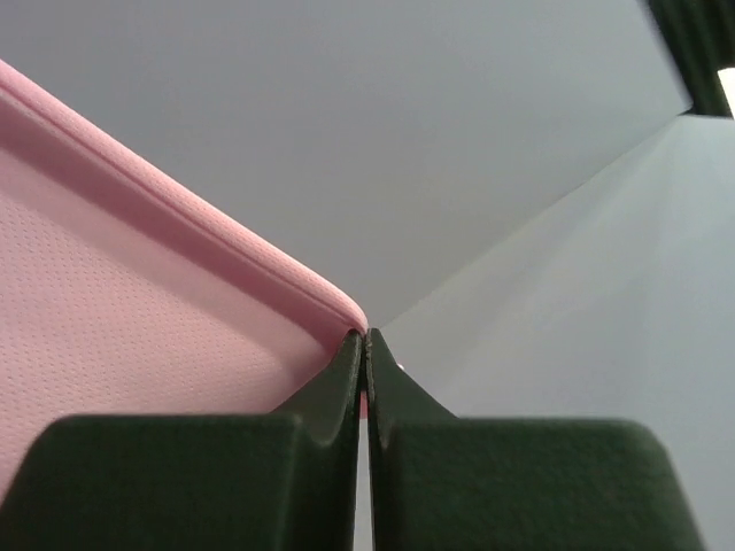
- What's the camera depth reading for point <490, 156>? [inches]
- roughly 27.4 in
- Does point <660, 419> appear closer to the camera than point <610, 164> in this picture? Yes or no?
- yes
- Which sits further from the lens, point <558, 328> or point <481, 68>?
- point <481, 68>
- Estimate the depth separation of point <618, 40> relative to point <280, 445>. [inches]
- roughly 24.7 in
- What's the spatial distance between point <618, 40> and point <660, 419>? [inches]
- roughly 22.1 in
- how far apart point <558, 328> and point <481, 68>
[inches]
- roughly 15.3 in
